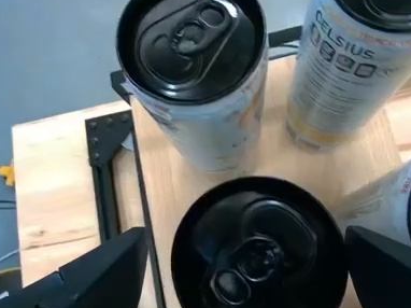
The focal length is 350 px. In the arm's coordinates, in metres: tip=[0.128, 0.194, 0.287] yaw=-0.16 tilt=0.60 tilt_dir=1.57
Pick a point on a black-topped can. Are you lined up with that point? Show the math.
Black-topped can: pixel (259, 260)
Where the gripper would land if it went straight down: (249, 243)
Gap right in the image ~ 0.004 m
Gap up in the image ~ -0.004 m
Image right, in the arm's axes = (cos(yaw), sin(yaw)) = (cos(-0.16), sin(-0.16)) = (0.987, -0.159)
Image up, in the arm's axes = (-sin(yaw), cos(yaw)) = (0.159, 0.987)
Move = gap right * image right + gap up * image up = 0.004 * (0.987, -0.159) + (-0.004) * (0.159, 0.987) = (0.003, -0.005) m
Target = tip + move = (0.128, 0.194) + (0.003, -0.005) = (0.131, 0.189) m
Distance to move = sqrt(0.003**2 + (-0.005)**2) = 0.006 m
Lined up (within 0.02 m)? 0.006 < 0.02, so yes
